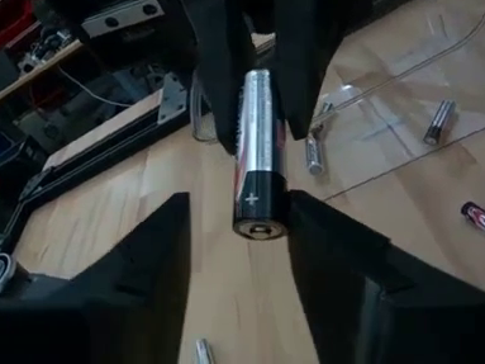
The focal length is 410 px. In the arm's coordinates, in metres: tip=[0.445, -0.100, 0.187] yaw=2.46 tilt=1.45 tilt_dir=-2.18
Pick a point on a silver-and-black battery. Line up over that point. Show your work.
Silver-and-black battery: at (260, 182)
Going straight down, the gripper lands at: (231, 210)
Error right in the picture ≈ 0.011 m
Error up in the picture ≈ -0.004 m
Picture right, in the arm's axes = (cos(yaw), sin(yaw)) = (cos(2.46), sin(2.46)) = (-0.777, 0.630)
Picture up, in the arm's axes = (-sin(yaw), cos(yaw)) = (-0.630, -0.777)
Move = error right · picture right + error up · picture up = 0.011 · (-0.777, 0.630) + (-0.004) · (-0.630, -0.777) = (-0.006, 0.010) m
Target = tip + move = (0.445, -0.100) + (-0.006, 0.010) = (0.439, -0.090) m
Distance to move = √((-0.006)² + 0.010²) = 0.012 m
Lined up before the move (within 0.02 m)? 0.012 < 0.02, so yes
